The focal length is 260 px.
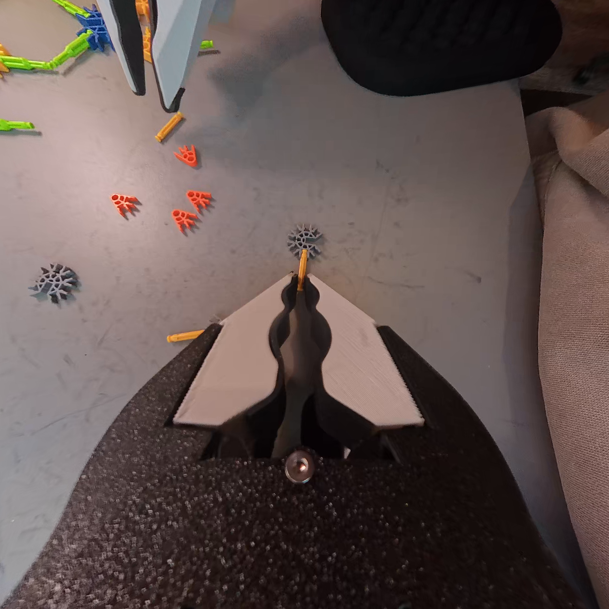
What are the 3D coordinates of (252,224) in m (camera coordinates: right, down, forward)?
(-0.033, -0.051, 0.162)

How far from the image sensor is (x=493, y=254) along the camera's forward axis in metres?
0.17

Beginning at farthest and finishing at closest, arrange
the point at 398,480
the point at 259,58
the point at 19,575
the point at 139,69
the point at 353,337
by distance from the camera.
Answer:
the point at 259,58
the point at 139,69
the point at 19,575
the point at 353,337
the point at 398,480

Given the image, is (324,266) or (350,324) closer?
(350,324)

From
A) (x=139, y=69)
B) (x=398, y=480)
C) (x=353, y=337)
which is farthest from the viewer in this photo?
(x=139, y=69)

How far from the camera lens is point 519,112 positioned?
19.8 centimetres

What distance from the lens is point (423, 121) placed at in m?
0.19

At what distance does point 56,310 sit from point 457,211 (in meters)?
0.25

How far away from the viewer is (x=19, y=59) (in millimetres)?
170

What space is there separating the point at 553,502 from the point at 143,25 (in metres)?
0.41

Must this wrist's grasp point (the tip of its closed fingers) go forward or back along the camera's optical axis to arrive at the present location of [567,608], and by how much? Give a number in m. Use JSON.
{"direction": "back", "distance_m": 0.114}

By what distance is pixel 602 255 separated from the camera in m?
0.12

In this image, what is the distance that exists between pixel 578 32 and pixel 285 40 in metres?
2.14

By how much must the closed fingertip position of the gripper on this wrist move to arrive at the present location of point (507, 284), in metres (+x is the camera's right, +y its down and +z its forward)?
(0.129, 0.002, 0.011)

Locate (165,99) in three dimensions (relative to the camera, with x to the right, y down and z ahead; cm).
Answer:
(-8.1, -11.9, 14.9)

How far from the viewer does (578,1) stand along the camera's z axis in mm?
1319

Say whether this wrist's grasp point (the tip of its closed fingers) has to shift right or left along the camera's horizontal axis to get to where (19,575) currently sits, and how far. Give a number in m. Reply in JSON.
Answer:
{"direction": "left", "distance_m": 0.126}

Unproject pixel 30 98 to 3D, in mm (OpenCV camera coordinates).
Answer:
(-184, -138, 171)

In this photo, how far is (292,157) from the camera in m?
0.17

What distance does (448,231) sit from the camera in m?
0.17

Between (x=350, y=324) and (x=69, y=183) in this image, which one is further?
(x=69, y=183)

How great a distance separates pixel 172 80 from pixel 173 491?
191 mm

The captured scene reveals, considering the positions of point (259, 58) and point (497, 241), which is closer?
point (497, 241)

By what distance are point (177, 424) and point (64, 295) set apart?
13.3 centimetres

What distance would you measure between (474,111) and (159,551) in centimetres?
28.7

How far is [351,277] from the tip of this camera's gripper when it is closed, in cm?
3.0

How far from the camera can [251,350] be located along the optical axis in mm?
86
